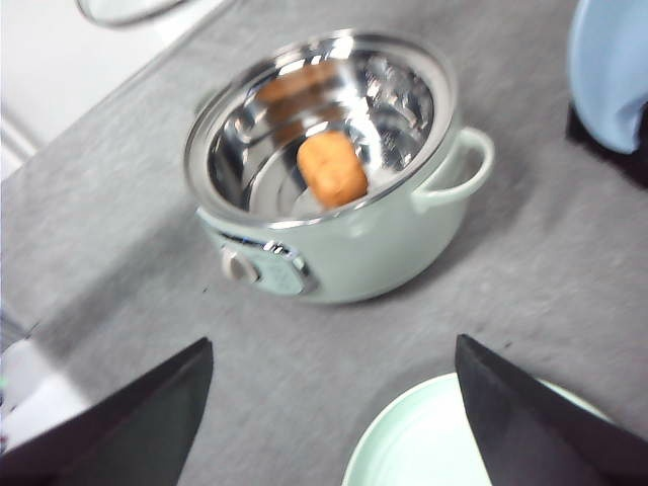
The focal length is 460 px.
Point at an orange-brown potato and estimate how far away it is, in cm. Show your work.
Pixel: (329, 164)
Edge pixels: (306, 181), (356, 157)
Size in pixels = sqrt((356 - 306)^2 + (181 - 157)^2) = 55 px
Real size: about 5.1 cm
Depth = focal length * real size / size in pixels = 460 * 5.1 / 55 = 42.7 cm
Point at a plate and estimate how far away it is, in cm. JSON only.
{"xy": [419, 442], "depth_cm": 33.1}
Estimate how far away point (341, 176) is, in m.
0.393
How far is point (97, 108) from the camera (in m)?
0.779
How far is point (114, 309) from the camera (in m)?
0.504
